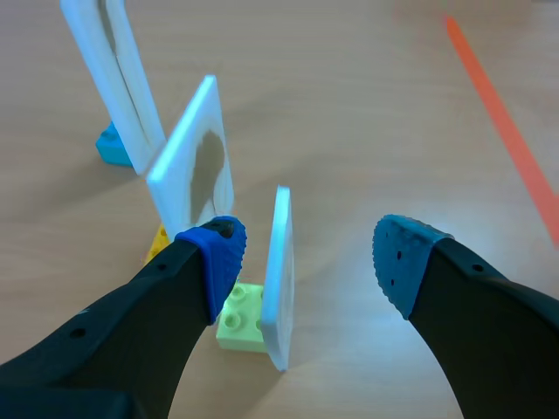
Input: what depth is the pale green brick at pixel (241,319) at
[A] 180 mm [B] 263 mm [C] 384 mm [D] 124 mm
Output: [A]
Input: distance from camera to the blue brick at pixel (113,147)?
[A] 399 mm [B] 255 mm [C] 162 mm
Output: [B]
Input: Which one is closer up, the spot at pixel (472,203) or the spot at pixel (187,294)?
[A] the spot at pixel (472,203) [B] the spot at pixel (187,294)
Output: [B]
